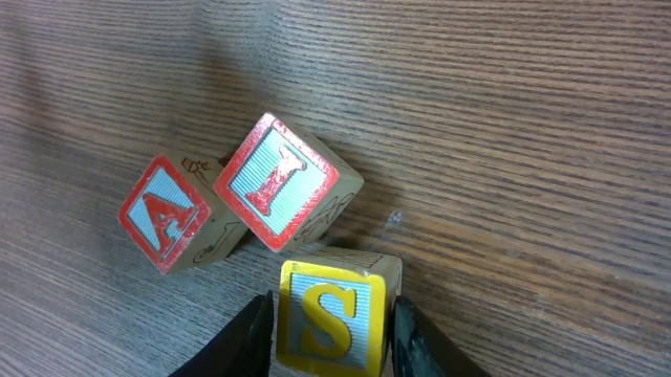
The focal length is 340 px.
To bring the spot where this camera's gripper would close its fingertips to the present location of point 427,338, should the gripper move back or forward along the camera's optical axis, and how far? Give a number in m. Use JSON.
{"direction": "back", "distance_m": 0.027}

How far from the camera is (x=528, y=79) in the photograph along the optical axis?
0.10m

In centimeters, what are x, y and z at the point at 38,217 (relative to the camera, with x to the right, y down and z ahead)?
(-15.3, 1.5, 17.5)

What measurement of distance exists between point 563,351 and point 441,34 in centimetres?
10.4

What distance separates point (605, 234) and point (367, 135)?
0.249ft

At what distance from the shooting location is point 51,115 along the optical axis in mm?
174

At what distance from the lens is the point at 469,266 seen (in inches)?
4.19

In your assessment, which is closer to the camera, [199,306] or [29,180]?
[199,306]

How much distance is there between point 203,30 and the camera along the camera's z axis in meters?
0.14

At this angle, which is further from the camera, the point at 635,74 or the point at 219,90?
the point at 219,90

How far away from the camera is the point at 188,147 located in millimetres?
144

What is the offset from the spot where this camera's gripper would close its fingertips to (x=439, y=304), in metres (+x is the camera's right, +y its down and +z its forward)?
(0.035, 0.003, 0.014)

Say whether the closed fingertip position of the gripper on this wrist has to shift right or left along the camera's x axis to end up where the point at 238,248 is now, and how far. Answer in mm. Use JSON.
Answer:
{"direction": "left", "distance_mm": 37}

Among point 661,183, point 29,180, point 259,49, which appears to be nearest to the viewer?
point 661,183

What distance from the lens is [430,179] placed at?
111 millimetres

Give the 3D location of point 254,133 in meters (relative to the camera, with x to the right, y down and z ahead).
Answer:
(-0.023, -0.016, 0.099)

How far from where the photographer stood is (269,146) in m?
0.10

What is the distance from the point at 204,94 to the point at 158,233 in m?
0.06

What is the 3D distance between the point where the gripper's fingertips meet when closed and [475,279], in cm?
4.7

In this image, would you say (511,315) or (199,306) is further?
(199,306)

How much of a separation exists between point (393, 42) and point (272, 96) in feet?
0.16

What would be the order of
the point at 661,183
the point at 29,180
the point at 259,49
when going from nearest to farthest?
the point at 661,183
the point at 259,49
the point at 29,180

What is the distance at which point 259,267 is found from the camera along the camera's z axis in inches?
5.15

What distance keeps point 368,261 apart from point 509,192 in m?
0.05

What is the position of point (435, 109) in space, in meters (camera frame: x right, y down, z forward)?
(0.034, -0.026, 0.111)

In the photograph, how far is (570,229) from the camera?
98 mm

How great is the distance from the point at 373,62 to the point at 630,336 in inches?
4.39
